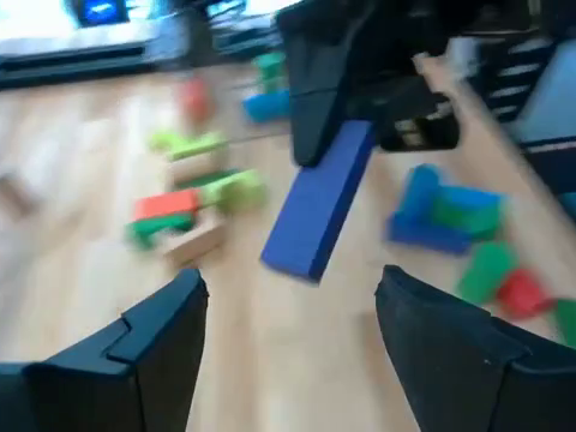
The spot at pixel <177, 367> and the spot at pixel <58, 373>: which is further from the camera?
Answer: the spot at pixel <177, 367>
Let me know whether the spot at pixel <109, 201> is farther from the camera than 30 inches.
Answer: no
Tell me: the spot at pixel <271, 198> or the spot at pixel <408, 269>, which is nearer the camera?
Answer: the spot at pixel <408, 269>
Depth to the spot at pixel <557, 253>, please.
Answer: 15.1 inches
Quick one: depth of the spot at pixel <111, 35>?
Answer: 26.1 inches
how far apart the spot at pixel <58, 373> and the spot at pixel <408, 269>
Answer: 14.4 inches
